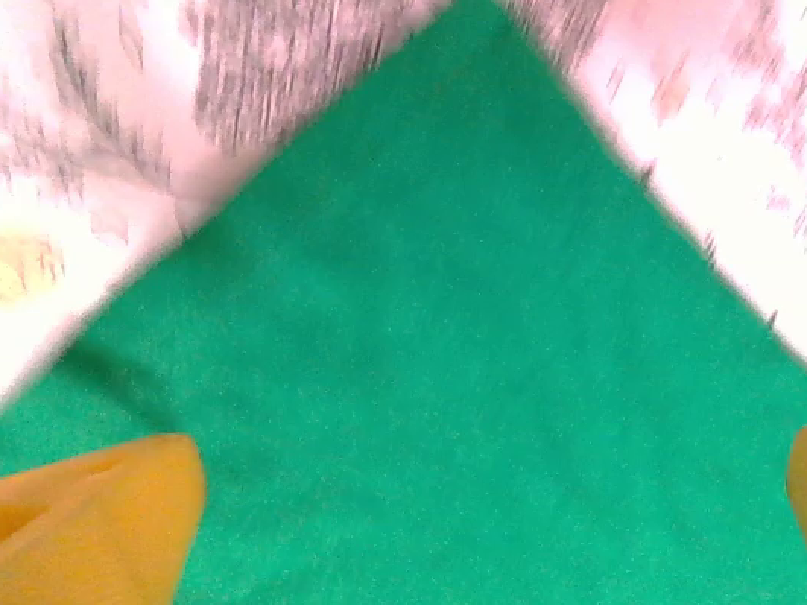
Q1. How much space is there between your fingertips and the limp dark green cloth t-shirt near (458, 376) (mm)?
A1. 63

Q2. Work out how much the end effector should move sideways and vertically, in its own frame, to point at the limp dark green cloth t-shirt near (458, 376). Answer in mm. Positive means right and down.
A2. (-8, 28)

